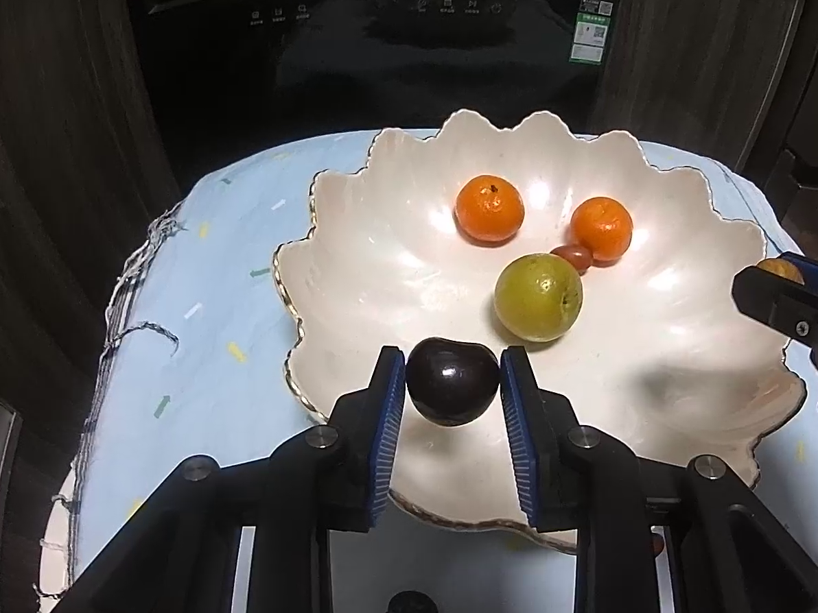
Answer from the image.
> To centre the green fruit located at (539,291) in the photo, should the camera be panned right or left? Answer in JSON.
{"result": "right"}
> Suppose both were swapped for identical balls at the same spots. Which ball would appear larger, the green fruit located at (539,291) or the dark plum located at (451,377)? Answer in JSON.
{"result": "the dark plum"}
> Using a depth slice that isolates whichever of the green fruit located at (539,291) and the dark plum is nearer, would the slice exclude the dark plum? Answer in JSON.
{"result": "no"}
